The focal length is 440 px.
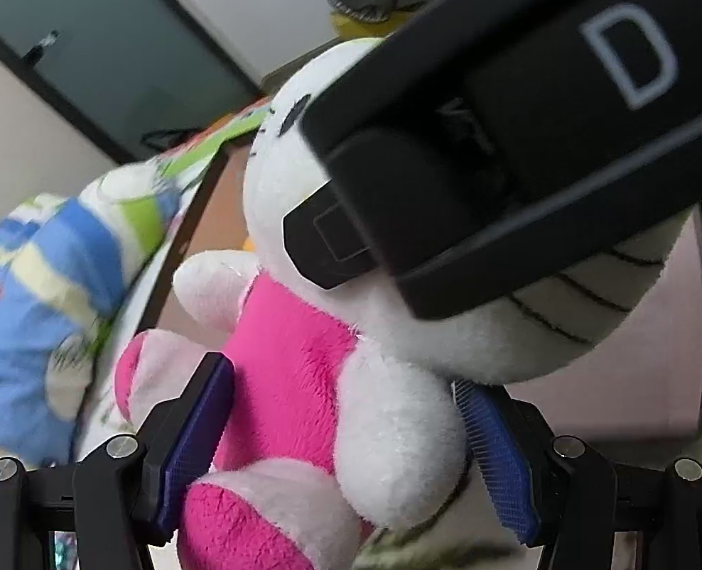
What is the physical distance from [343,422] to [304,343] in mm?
27

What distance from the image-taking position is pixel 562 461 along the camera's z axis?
70 millimetres

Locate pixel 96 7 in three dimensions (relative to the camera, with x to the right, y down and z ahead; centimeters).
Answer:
(-88.2, -93.1, 109.0)

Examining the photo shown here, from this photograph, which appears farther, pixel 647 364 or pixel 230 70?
pixel 230 70

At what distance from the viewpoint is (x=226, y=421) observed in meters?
0.110

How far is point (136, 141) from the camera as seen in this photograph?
1312 mm

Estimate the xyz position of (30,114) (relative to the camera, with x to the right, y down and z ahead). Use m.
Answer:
(-0.899, -0.451, 0.909)

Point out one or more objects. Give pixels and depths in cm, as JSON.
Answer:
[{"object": "striped quilt", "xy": [15, 322], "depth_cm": 41.4}, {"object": "cat plush", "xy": [307, 387], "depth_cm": 10.9}]

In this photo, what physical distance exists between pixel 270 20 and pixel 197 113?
556 millimetres

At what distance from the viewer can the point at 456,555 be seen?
177 millimetres

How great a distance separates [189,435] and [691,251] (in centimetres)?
23.0

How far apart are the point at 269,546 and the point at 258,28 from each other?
2.030 m

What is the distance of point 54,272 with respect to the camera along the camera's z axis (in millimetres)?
444

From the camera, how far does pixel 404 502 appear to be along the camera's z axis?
0.275 ft

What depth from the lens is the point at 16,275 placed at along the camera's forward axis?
434mm

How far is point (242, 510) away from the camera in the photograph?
0.249ft

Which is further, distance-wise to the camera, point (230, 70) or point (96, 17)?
point (230, 70)

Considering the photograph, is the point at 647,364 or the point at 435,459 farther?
the point at 647,364
